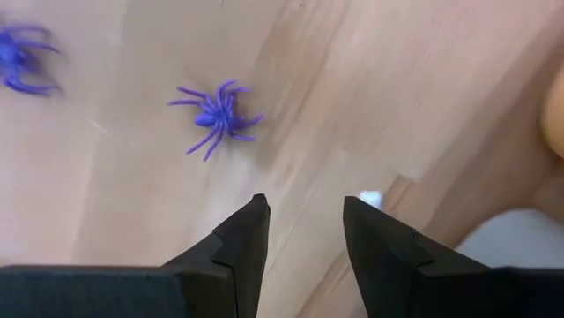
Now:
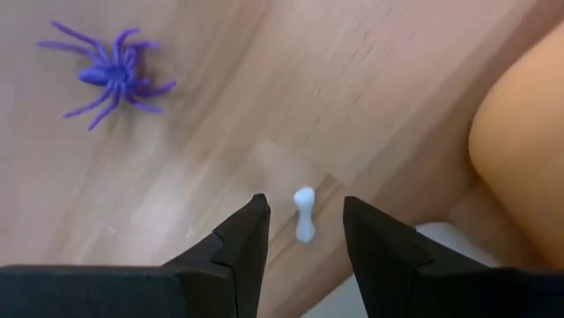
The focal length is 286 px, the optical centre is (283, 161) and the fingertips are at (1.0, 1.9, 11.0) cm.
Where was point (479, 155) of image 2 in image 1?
[557, 139]
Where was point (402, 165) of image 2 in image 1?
[473, 157]
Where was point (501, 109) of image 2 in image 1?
out of view
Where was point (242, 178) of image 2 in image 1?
[321, 185]
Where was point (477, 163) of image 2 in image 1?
[556, 146]
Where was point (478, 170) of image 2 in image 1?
[558, 152]
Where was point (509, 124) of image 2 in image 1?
out of view
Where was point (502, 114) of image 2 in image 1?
out of view
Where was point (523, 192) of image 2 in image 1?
out of view
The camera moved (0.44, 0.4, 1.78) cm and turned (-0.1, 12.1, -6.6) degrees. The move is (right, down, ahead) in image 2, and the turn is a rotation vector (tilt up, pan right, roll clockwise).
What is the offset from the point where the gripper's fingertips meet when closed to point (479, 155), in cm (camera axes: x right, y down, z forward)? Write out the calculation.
Match in image 1: (557, 139)
Lens distortion: small
Without the rotation = (557, 139) rotated by (0.1, -12.1, 6.6) degrees = (460, 166)
Shift in x = 460 - 479 = -19 px
Pixels from centre = 460 - 283 = 177 px
Depth = (focal length * move right - pixels from centre * move ahead) / shift = (286 * 0.44 - 177 * 1.78) / (-19) = (125.84 - 315.06) / (-19) = -189.22 / (-19) = 10.0 cm
Right of the camera = (x - centre x) * depth / focal length = (479 - 283) * 10.0 / 286 = 6.9 cm
Down from the camera = (y - centre y) * depth / focal length = (155 - 161) * 10.0 / 286 = -0.2 cm
From the fingertips = (right, down, depth) - fingertips = (6.9, -0.2, 10.0) - (1.0, 1.9, 11.0) = (5.9, -2.1, -1.0) cm
Would closing now pinch that exact spot? no
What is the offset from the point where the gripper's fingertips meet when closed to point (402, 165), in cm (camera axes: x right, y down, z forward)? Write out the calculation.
Match in image 1: (473, 157)
Lens distortion: small
Without the rotation = (473, 157) rotated by (0.1, -12.1, 6.6) degrees = (395, 173)
Shift in y = 173 - 165 = 8 px, too small to triangulate
Depth ≈ 11.8 cm
Right of the camera = (x - centre x) * depth / focal length = (402 - 283) * 11.8 / 286 = 4.9 cm
Down from the camera = (y - centre y) * depth / focal length = (165 - 161) * 11.8 / 286 = 0.2 cm
From the fingertips = (right, down, depth) - fingertips = (4.9, 0.2, 11.8) - (1.0, 1.9, 11.0) = (3.9, -1.7, 0.8) cm
Would closing now pinch that exact spot? maybe
